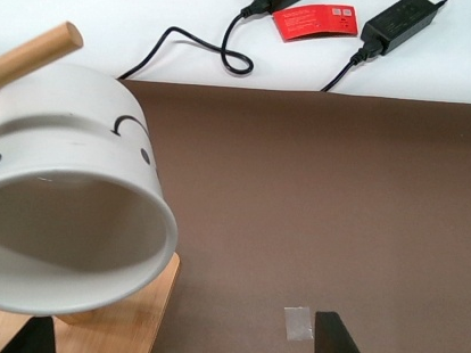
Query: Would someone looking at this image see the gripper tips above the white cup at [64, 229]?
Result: No.
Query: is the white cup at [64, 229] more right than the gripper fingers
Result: no
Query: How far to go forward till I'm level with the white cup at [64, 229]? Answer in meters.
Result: 0.070 meters or so.
